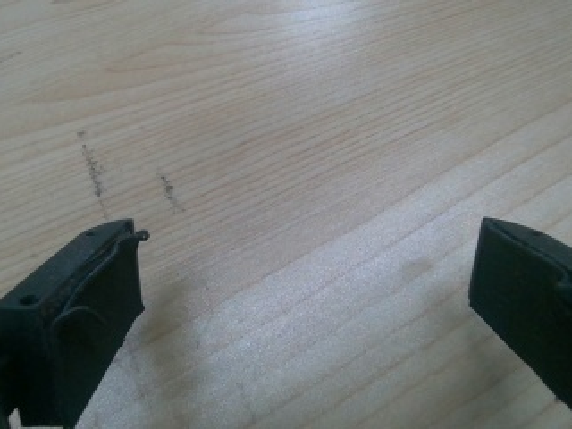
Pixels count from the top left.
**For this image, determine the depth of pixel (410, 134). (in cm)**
around 13.6 centimetres

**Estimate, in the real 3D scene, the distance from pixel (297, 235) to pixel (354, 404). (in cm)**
around 4.8 centimetres

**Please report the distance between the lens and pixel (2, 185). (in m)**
around 0.126 metres

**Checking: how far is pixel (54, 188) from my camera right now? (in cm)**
around 12.5 centimetres

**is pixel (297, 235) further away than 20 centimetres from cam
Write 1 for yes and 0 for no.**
0

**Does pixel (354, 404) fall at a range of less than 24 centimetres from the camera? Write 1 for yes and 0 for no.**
1

